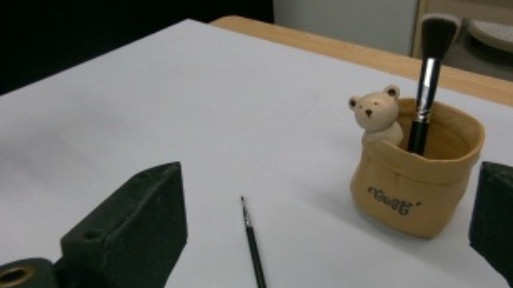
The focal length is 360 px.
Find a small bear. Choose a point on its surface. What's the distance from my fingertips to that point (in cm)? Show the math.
Where the fingertips would meet: pixel (324, 179), depth ≈ 11.2 cm
Small bear: pixel (375, 109), depth ≈ 22.4 cm
Forward = object depth − fingertip depth = 22.4 − 11.2 = 11.2 cm
Right of the fingertips ≈ 4.1 cm
Down from the fingertips ≈ -3.7 cm
Straight-line distance = √(forward² + right² + down²) = √(11.2² + 4.1² + (-3.7)²) = 12.5 cm
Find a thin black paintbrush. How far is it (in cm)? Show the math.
Position in the image: (440, 24)
Edges: (408, 139), (443, 14)
Size in pixels = √((443 − 408)² + (139 − 14)²) = 130 px
True size ≈ 8.9 cm
Depth = focal length × true size ÷ size in pixels = 360 × 8.9 ÷ 130 = 24.6 cm
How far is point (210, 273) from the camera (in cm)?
25.4
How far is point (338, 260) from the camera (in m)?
0.26
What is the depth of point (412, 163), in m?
0.22
